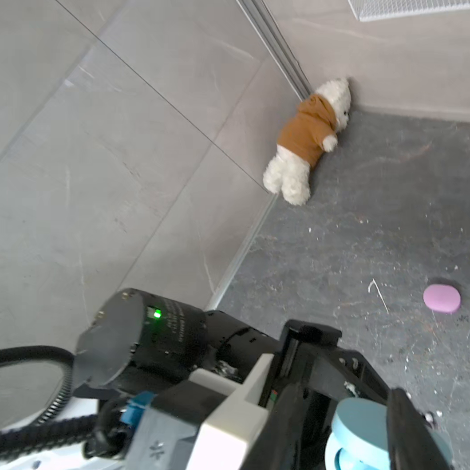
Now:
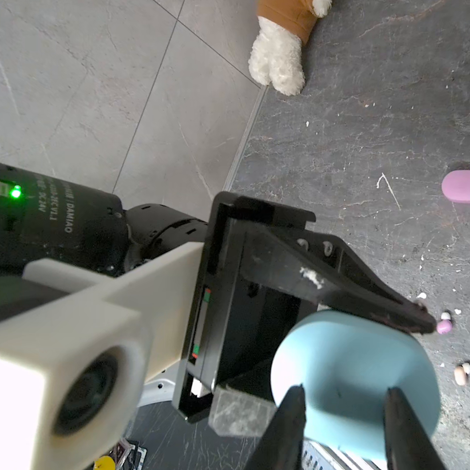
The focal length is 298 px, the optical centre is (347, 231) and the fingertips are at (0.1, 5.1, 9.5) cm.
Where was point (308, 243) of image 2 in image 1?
[345, 361]
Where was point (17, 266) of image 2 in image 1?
[151, 367]
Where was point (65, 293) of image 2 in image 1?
[224, 395]
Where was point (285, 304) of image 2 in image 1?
[318, 402]
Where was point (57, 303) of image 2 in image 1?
[227, 401]
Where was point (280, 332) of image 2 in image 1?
[312, 421]
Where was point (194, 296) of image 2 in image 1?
[262, 394]
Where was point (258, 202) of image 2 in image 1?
[312, 328]
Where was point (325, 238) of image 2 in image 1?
[352, 355]
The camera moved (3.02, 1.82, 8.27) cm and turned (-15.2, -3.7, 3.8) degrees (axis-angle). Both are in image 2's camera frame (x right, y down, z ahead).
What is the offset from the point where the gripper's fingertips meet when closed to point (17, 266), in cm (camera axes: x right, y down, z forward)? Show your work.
In image 1: (151, 367)
Lens distortion: small
Corrected for the turn = (151, 367) rotated by (15.2, 3.7, -3.8) degrees = (198, 287)
Disparity in x = 198 - 17 = 181 px
Pixels from centre = 198 - 347 = -149 px
Depth = (focal length * move right - pixels from centre * move ahead) / disparity = (298 * 3.02 - (-149) * 8.27) / 181 = (899.96 - (-1232.23)) / 181 = 2132.19 / 181 = 11.8 cm
Right of the camera = (x - centre x) * depth / focal length = (17 - 347) * 11.8 / 298 = -13.1 cm
Down from the camera = (y - centre y) * depth / focal length = (266 - 231) * 11.8 / 298 = 1.4 cm
From the fingertips = (right, down, depth) - fingertips = (-13.1, 1.4, 11.8) - (0.1, 5.1, 9.5) = (-13.2, -3.7, 2.3) cm
Between the fingers? no
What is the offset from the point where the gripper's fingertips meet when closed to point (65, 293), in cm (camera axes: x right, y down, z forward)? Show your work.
In image 1: (224, 395)
Lens distortion: small
Corrected for the turn = (224, 395) rotated by (15.2, 3.7, -3.8) degrees = (264, 307)
Disparity in x = 264 - 65 = 199 px
Pixels from centre = 264 - 347 = -83 px
Depth = (focal length * move right - pixels from centre * move ahead) / disparity = (298 * 3.02 - (-83) * 8.27) / 199 = (899.96 - (-686.41)) / 199 = 1586.37 / 199 = 8.0 cm
Right of the camera: about -7.6 cm
Down from the camera: about 1.5 cm
From the fingertips = (right, down, depth) - fingertips = (-7.6, 1.5, 8.0) - (0.1, 5.1, 9.5) = (-7.7, -3.6, -1.5) cm
Between the fingers? no
